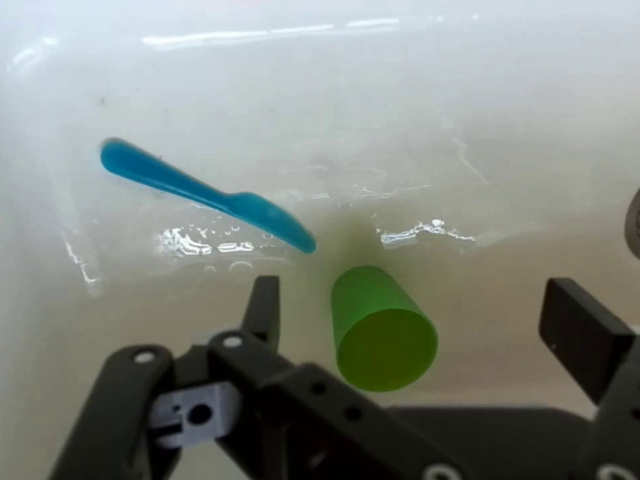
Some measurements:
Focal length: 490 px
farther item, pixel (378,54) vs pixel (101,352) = pixel (101,352)
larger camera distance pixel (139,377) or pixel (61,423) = pixel (61,423)
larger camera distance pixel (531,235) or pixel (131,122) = pixel (531,235)
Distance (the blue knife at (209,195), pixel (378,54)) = 6 inches
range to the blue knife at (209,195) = 15 inches
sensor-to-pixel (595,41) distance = 14 inches
